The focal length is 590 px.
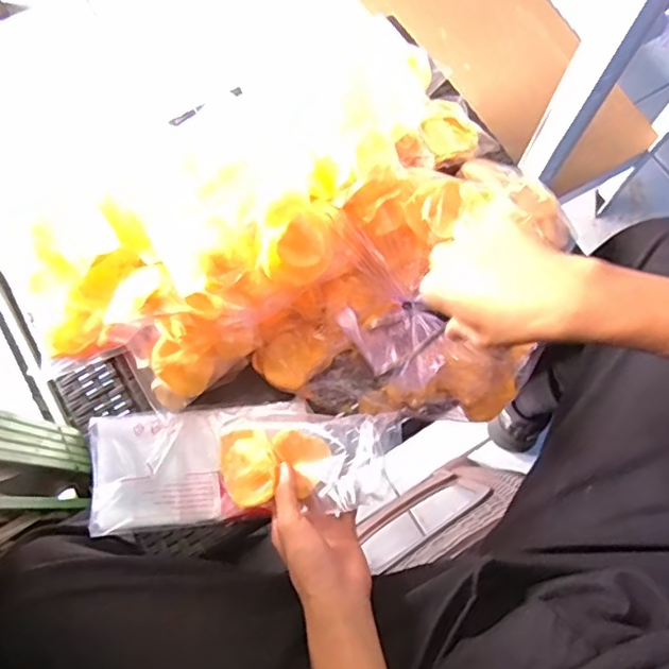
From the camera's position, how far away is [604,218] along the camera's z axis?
114.0 cm

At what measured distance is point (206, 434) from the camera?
0.553 m

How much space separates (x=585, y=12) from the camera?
0.591 m

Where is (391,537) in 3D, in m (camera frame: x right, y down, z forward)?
(0.094, 0.335, 0.974)

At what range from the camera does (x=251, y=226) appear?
0.508 m

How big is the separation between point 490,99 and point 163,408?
791mm

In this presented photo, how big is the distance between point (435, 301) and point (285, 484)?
0.211 metres

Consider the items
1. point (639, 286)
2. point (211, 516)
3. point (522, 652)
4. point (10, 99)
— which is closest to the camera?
point (639, 286)

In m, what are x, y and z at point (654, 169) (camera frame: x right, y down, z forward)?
(0.628, -0.324, 1.161)

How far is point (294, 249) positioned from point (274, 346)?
0.105 m

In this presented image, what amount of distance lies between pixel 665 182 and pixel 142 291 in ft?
3.537

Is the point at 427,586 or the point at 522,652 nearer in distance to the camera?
the point at 522,652

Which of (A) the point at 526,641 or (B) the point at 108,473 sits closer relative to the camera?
(A) the point at 526,641

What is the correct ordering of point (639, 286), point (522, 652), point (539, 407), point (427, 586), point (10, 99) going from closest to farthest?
point (639, 286) → point (522, 652) → point (427, 586) → point (539, 407) → point (10, 99)

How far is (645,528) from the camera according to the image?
449 millimetres

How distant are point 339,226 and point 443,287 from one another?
18.1 centimetres

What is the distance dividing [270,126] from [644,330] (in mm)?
407

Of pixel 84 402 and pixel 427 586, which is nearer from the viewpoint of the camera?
pixel 427 586

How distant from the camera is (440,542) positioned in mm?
593

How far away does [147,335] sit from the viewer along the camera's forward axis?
546 millimetres

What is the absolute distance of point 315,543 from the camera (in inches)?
17.92

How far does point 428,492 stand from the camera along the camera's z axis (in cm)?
91.6

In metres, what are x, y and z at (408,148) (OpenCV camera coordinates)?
(0.075, -0.189, 0.599)
